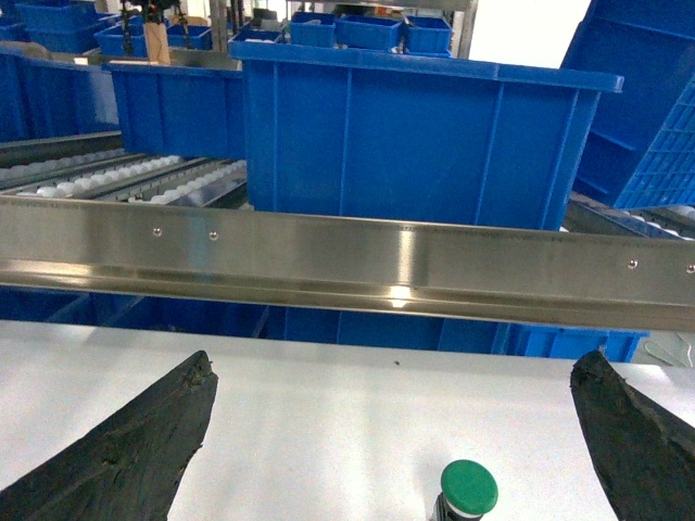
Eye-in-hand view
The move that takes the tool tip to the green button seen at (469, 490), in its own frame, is 2.5 inches right, 7.7 inches down and 3.8 inches forward.
